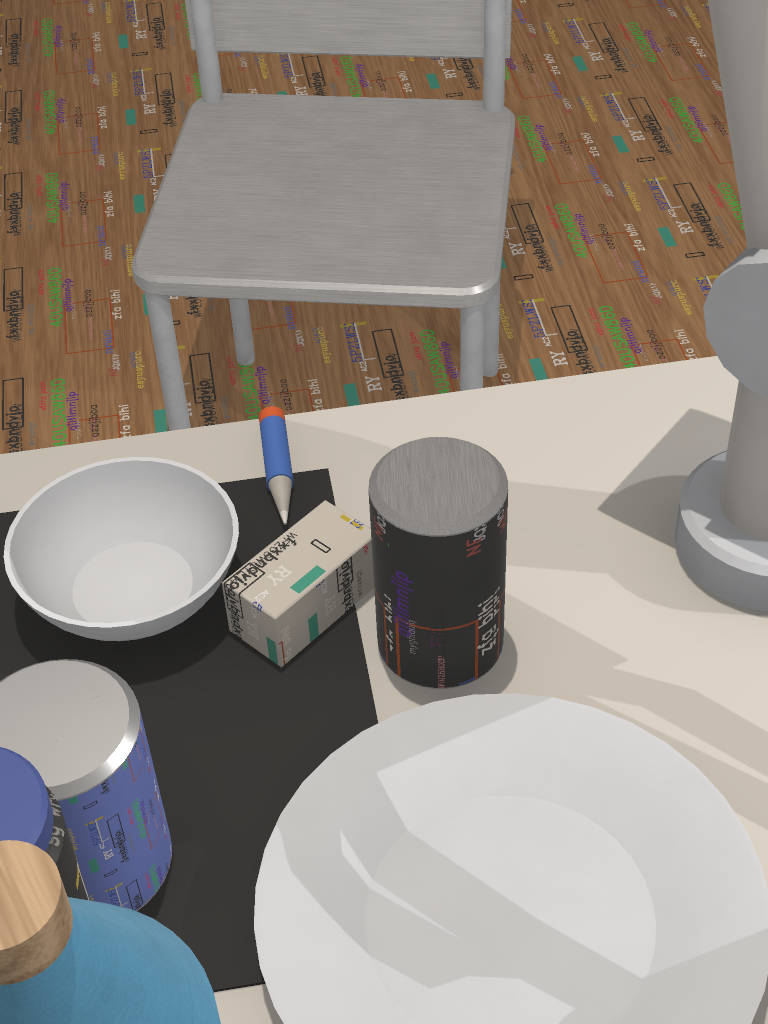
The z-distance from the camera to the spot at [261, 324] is 249.9 cm.
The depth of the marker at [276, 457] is 90.0 cm.
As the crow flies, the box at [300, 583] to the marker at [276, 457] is 12.4 cm.
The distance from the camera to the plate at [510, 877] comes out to 71.5 cm.
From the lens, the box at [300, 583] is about 79.8 cm away.
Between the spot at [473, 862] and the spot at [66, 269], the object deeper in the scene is the spot at [66, 269].
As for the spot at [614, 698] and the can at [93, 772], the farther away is the spot at [614, 698].
